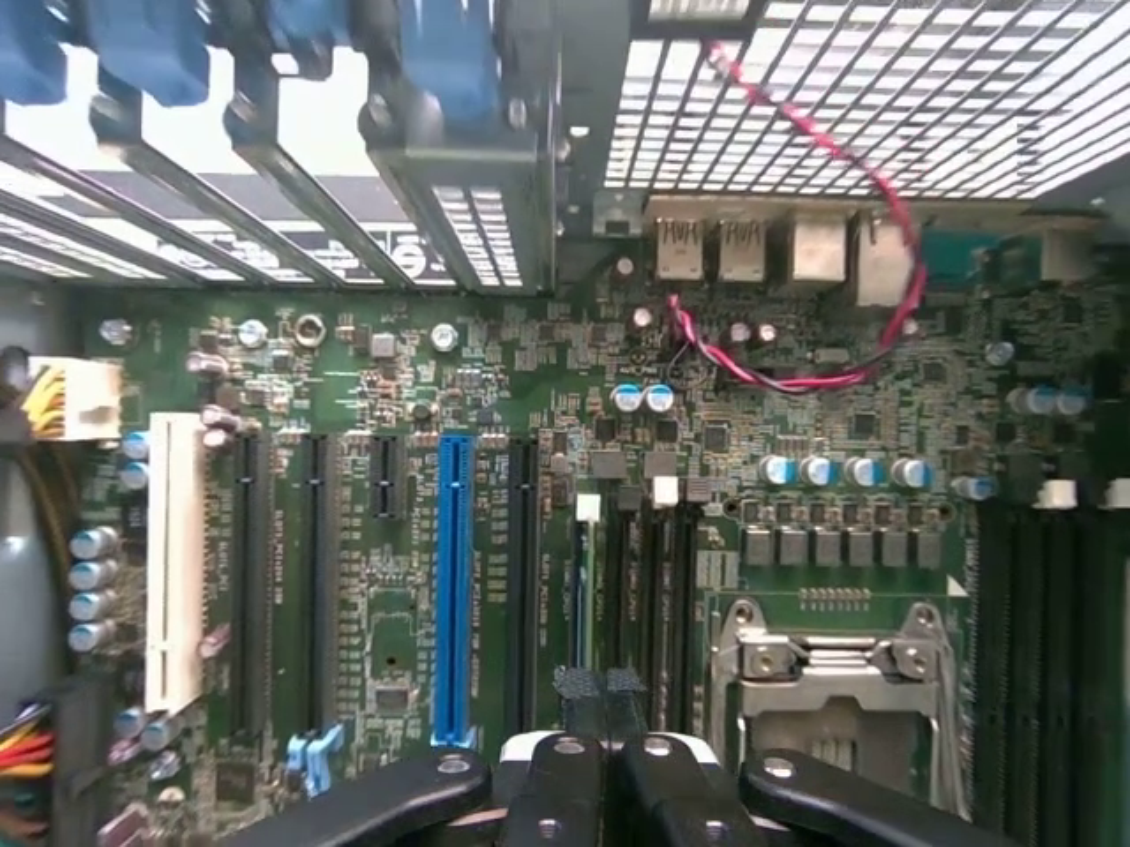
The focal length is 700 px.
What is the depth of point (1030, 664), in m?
0.213
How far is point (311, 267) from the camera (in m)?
0.187
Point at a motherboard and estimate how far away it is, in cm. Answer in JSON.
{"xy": [445, 502], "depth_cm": 20.4}
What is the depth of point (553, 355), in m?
0.214
